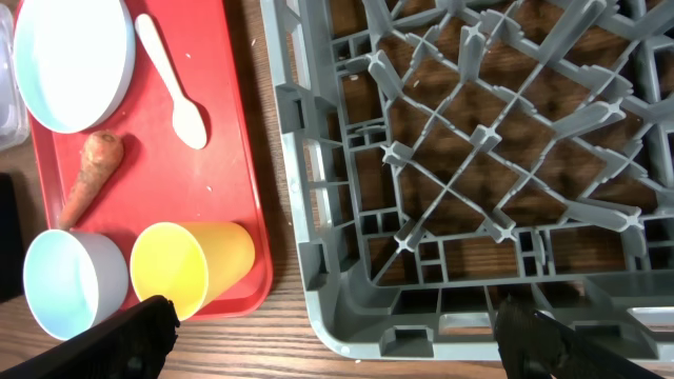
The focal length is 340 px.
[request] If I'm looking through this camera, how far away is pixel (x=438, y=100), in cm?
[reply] 26.7 centimeters
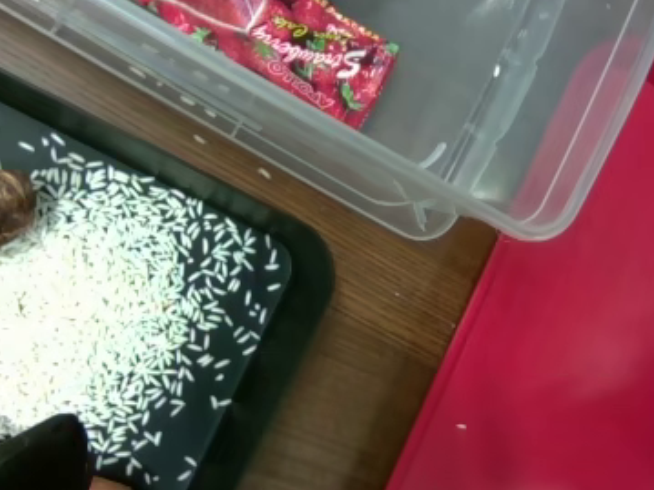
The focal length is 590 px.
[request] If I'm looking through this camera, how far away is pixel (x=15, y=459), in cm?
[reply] 8.1 centimeters
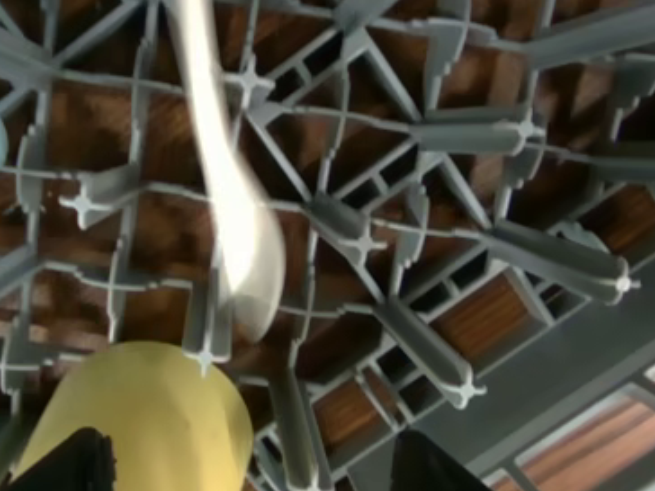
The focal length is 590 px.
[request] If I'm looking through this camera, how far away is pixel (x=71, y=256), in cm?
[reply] 22.8 centimeters
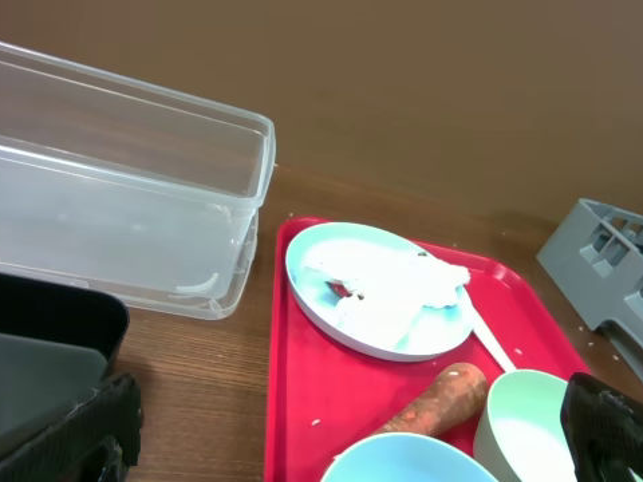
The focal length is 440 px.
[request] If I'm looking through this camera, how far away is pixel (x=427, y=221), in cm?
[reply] 59.9 centimeters
